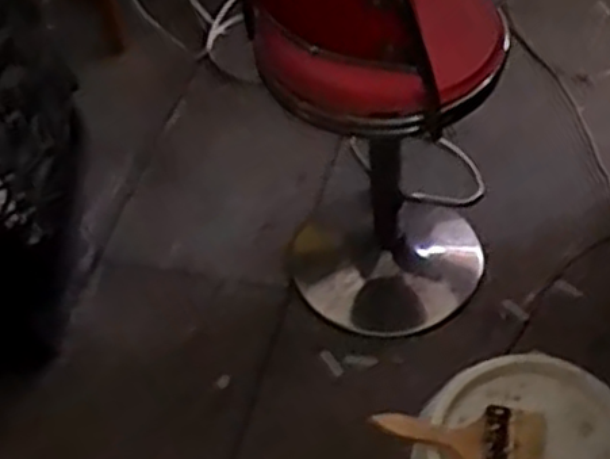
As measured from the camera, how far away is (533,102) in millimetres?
1949

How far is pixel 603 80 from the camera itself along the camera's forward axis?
199.3 centimetres

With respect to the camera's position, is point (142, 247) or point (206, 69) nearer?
point (142, 247)

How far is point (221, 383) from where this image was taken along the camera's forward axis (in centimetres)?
159.0

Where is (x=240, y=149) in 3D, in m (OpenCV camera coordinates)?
(-0.125, -0.158, 1.904)

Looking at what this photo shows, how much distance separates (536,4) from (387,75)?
1.131 metres

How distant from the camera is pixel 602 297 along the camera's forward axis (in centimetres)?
163.5

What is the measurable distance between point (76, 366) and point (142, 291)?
195 mm

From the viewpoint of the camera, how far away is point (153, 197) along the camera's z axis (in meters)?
1.879

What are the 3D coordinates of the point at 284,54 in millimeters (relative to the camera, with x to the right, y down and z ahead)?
(-23, -239, 1300)

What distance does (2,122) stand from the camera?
57.08 inches

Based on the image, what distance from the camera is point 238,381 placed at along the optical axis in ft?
5.215

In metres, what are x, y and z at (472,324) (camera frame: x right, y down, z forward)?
(0.312, 0.176, 1.651)

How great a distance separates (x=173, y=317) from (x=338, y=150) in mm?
467

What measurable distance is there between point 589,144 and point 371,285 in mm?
589

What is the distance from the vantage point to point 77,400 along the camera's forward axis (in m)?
1.646

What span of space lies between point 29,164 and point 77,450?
489 millimetres

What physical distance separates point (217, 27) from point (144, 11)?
0.161 meters

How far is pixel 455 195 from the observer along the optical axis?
1766mm
